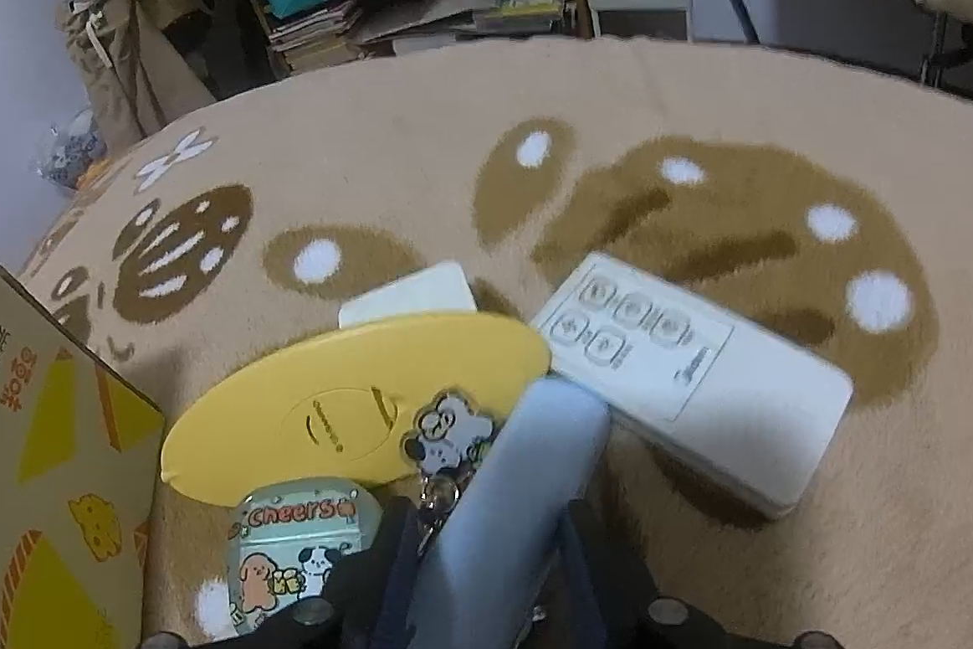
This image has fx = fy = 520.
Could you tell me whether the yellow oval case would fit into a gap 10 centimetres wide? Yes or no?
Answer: Yes.
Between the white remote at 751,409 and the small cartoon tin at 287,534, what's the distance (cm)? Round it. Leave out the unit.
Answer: 14
